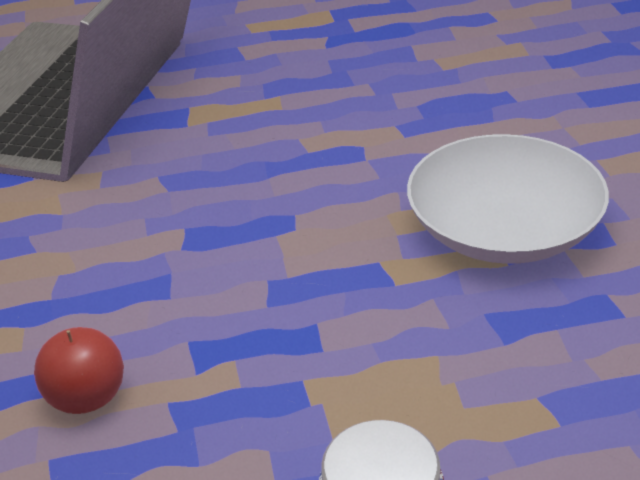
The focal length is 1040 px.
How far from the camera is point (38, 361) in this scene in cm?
77.4

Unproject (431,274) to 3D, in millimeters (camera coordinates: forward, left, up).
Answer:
(902, -97, -30)

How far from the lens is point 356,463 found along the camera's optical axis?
1.968 ft

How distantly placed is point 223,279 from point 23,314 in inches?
6.85

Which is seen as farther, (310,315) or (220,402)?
(310,315)

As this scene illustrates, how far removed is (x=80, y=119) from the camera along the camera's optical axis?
39.44 inches

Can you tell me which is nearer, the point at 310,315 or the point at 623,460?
the point at 623,460

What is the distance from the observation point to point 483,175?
38.82 inches

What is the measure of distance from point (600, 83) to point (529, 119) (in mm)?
110

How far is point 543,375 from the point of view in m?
0.80

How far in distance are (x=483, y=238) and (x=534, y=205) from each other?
69mm

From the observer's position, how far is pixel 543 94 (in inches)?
44.24

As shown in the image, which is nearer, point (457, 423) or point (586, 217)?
point (457, 423)

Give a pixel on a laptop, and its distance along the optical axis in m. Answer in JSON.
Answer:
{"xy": [99, 88], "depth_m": 1.020}

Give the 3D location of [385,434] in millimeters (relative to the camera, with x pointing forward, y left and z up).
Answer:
(616, -39, -116)

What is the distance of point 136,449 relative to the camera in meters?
0.77

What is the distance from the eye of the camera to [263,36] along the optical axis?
4.155ft

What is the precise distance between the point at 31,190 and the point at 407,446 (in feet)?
1.88
